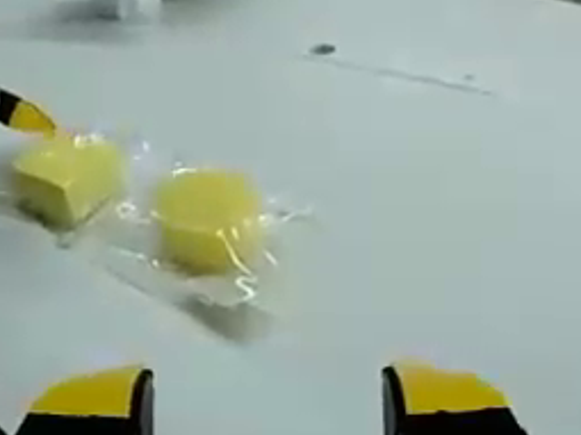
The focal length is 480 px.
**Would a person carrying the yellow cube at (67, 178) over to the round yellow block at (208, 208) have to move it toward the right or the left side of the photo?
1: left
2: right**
2

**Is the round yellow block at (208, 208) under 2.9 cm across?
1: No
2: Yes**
1

